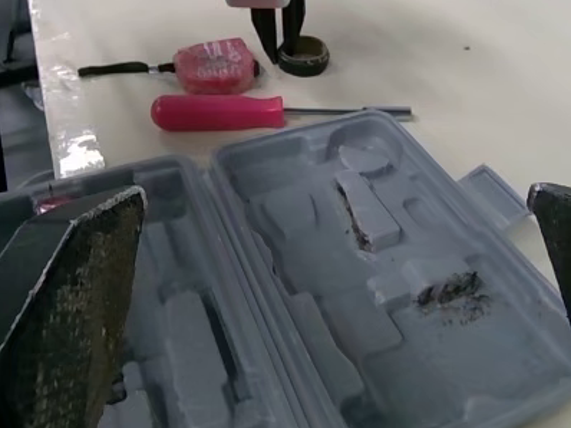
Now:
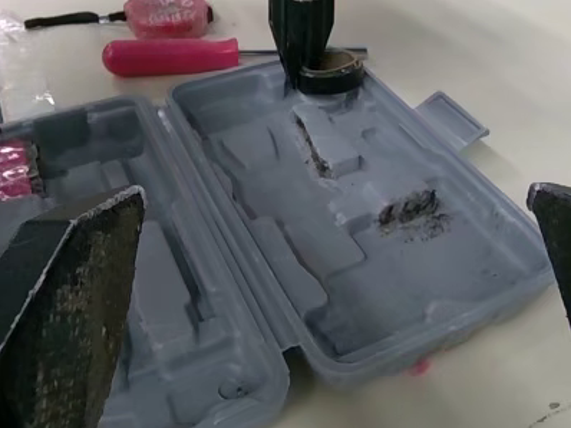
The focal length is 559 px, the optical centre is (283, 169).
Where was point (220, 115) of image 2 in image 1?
[262, 177]
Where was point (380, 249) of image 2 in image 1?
[419, 331]
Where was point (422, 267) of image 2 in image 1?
[461, 354]
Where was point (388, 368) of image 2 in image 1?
out of view
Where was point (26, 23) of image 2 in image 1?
[79, 71]
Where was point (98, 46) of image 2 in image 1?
[147, 99]
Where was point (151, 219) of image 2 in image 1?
[191, 287]
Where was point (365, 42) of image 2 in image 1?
[409, 103]
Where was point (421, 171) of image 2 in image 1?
[462, 248]
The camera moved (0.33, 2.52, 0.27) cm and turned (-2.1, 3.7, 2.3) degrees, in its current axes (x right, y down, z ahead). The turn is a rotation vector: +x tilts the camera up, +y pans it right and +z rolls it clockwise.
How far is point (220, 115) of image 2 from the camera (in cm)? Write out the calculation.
Match in image 1: (262, 177)
Lens distortion: small
Corrected for the turn = (262, 177) rotated by (2.1, -3.7, -2.3) degrees = (226, 158)
Disparity in y = 158 - 115 = 43 px
Pixels from centre = 158 - 169 = -11 px
Depth = (focal length * move down - pixels from centre * move ahead) / disparity = (559 * 2.52 - (-11) * 0.27) / 43 = (1408.68 - (-2.97)) / 43 = 1411.65 / 43 = 32.8 cm
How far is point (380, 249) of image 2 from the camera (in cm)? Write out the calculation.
Match in image 1: (419, 331)
Lens distortion: small
Corrected for the turn = (419, 331) rotated by (2.1, -3.7, -2.3) degrees = (386, 302)
Disparity in y = 302 - 249 = 53 px
Pixels from centre = 302 - 169 = 133 px
Depth = (focal length * move down - pixels from centre * move ahead) / disparity = (559 * 2.52 - 133 * 0.27) / 53 = (1408.68 - 35.91) / 53 = 1372.77 / 53 = 25.9 cm
